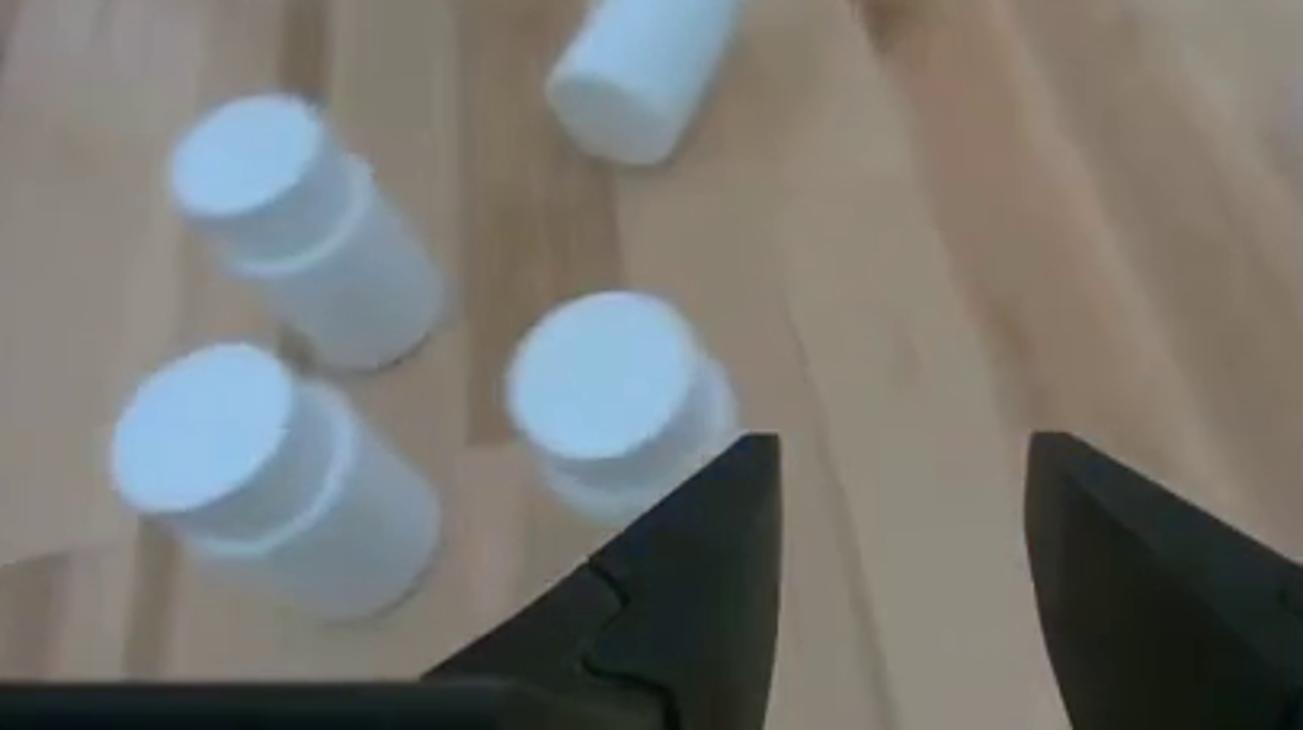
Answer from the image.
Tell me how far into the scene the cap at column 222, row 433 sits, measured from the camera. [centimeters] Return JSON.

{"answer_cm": 19.7}

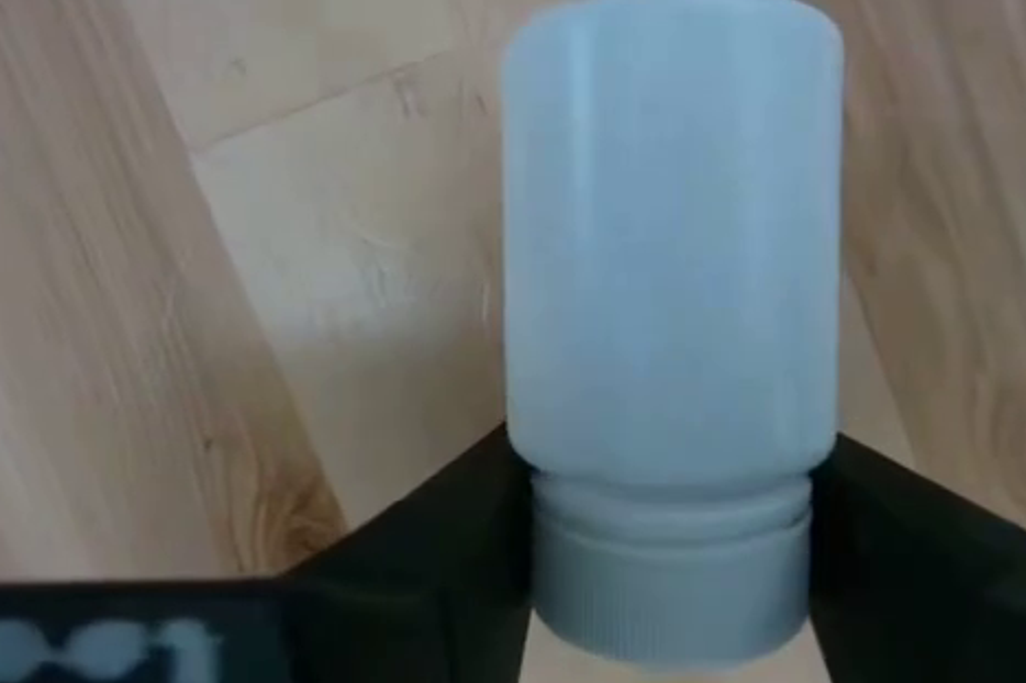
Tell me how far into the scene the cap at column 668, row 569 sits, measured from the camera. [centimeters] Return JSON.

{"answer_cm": 7.4}

